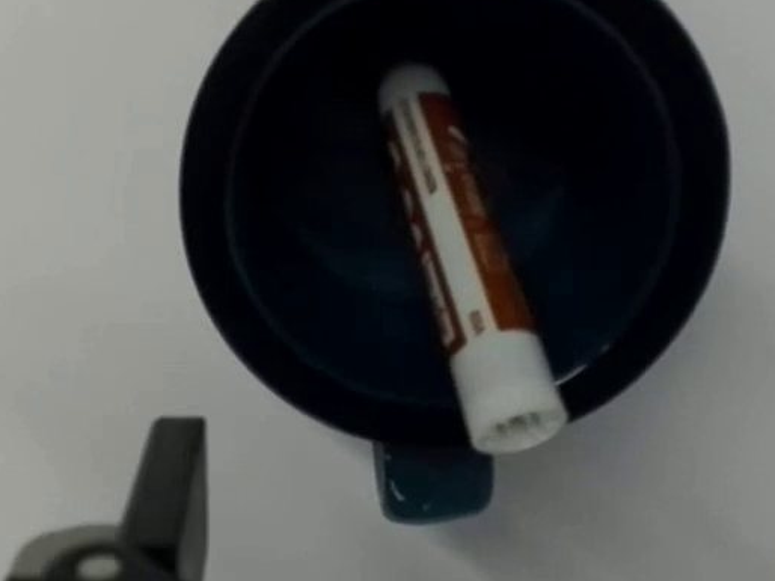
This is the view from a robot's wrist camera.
The marker at 462,225 has a width of 1.6 cm.
The photo places the marker at 462,225 at a depth of 21.6 cm.
